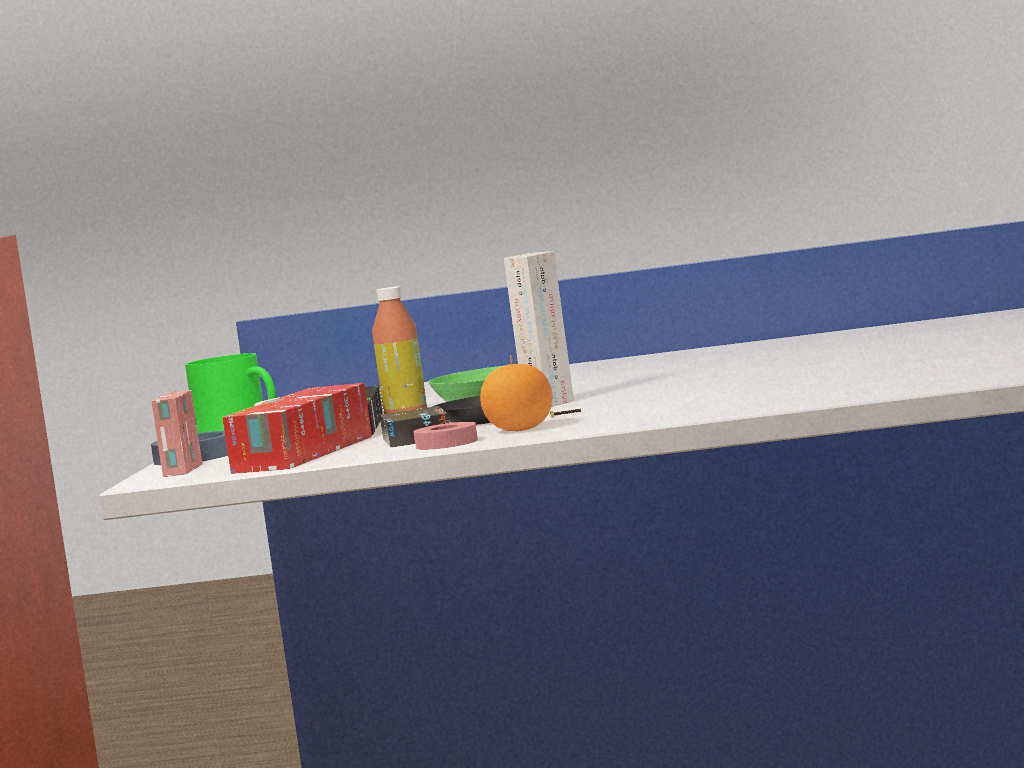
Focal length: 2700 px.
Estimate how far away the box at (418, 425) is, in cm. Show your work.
Physical size ≈ 7.5 cm
Opposite edges: (382, 431), (448, 421)
Size in pixels = √((448 − 382)² + (431 − 421)²) = 67 px
Depth = focal length × physical size / size in pixels = 2700 × 7.5 / 67 = 302.2 cm
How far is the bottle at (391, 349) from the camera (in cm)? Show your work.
Physical size ≈ 5.4 cm
Opposite edges: (375, 352), (418, 346)
Size in pixels = √((418 − 375)² + (352 − 346)²) = 43 px
Depth = focal length × physical size / size in pixels = 2700 × 5.4 / 43 = 339.1 cm
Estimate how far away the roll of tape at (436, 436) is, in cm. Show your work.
Physical size ≈ 6.8 cm
Opposite edges: (415, 440), (476, 431)
Size in pixels = √((476 − 415)² + (440 − 431)²) = 62 px
Depth = focal length × physical size / size in pixels = 2700 × 6.8 / 62 = 296.1 cm
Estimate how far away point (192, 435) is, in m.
3.119
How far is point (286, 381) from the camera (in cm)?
378.3
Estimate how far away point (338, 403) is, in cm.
311.7
